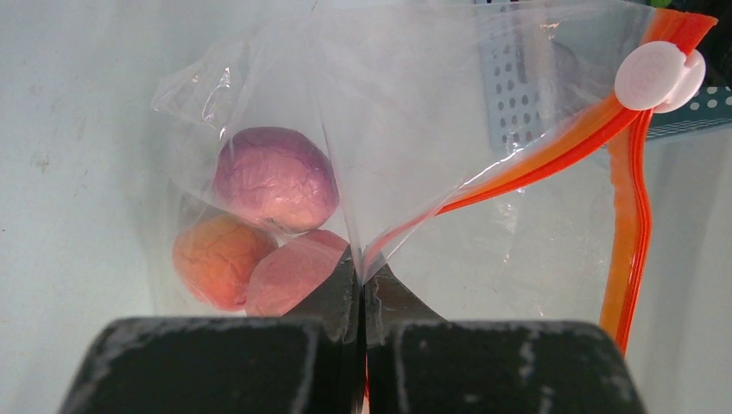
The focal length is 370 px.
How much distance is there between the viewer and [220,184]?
8.67 inches

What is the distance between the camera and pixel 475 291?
0.365 metres

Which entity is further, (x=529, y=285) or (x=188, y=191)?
(x=529, y=285)

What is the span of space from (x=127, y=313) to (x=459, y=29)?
35.3cm

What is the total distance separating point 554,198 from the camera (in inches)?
15.32

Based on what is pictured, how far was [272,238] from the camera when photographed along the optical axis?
23.0cm

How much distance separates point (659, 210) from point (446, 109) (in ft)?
1.063

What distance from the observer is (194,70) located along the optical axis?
0.260 meters

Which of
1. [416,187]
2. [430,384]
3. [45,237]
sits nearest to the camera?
[430,384]

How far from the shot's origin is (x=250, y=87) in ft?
0.902

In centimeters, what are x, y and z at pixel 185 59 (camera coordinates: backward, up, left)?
(-25.8, 10.3, 12.8)

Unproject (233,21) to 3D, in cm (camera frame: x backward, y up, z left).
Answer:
(-26.7, 13.4, 9.8)

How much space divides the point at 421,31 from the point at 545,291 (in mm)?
293

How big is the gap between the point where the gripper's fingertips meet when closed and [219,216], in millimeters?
133

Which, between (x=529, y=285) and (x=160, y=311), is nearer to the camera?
(x=160, y=311)

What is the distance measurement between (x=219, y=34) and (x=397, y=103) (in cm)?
14.6

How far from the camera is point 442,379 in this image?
0.103 feet

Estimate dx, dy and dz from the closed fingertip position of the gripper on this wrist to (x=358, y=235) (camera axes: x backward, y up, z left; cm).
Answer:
(-16.3, -0.4, 0.7)

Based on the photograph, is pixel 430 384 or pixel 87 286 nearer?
pixel 430 384

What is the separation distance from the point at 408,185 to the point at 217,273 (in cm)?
17.3

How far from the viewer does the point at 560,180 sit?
1.277ft

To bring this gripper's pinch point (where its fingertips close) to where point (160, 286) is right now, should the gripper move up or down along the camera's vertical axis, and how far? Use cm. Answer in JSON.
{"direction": "down", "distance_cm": 3.8}

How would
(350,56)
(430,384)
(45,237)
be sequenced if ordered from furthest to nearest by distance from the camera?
(350,56)
(45,237)
(430,384)

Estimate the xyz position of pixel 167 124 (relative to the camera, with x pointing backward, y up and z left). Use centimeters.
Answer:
(-25.8, 5.8, 14.0)

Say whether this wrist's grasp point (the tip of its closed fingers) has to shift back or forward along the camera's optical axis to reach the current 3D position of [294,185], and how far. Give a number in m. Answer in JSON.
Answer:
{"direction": "forward", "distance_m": 0.064}

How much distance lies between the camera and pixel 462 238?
0.354 meters

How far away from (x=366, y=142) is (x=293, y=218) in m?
0.118
